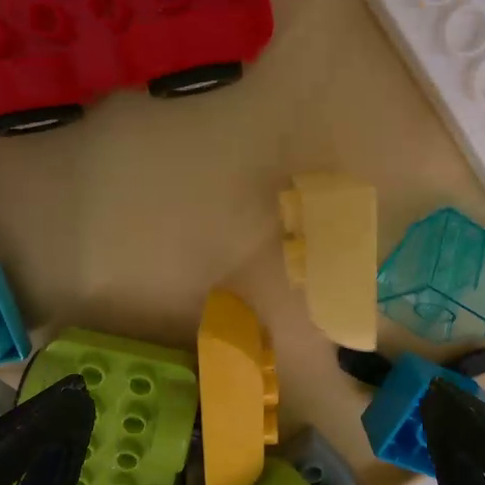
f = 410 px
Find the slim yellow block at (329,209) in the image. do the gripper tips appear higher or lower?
Lower.

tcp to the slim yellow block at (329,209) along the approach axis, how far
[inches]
About 1.3in.

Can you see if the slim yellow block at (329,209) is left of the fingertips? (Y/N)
N.

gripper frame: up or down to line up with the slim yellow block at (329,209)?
Up.

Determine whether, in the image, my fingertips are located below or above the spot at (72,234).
Below.

